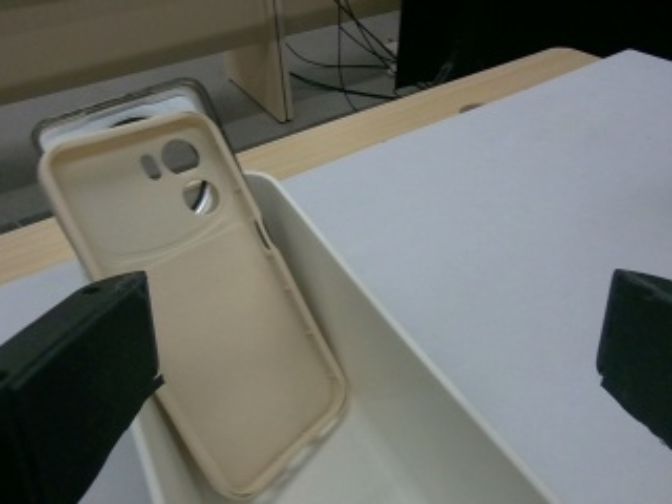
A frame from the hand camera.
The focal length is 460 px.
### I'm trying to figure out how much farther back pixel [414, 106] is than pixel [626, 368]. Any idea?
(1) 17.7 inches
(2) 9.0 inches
1

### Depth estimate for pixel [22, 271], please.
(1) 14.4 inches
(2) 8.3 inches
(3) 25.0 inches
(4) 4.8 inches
1

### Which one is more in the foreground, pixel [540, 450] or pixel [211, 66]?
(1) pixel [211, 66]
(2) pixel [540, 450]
2

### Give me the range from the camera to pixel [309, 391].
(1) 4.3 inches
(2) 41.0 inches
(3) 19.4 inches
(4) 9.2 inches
4

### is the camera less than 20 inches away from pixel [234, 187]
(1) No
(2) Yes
2

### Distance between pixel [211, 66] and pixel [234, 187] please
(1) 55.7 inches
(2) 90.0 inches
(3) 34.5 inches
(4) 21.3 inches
2

